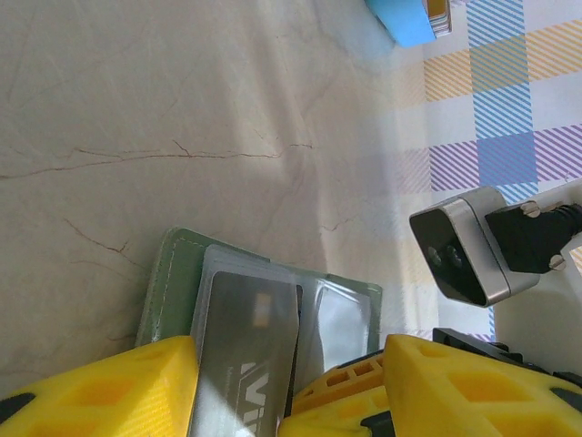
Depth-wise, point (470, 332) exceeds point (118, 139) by 22 inches.
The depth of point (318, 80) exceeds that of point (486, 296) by 3 inches.
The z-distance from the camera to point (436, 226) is 6 inches.
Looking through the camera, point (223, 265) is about 5 inches away.
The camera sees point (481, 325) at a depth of 25 inches.
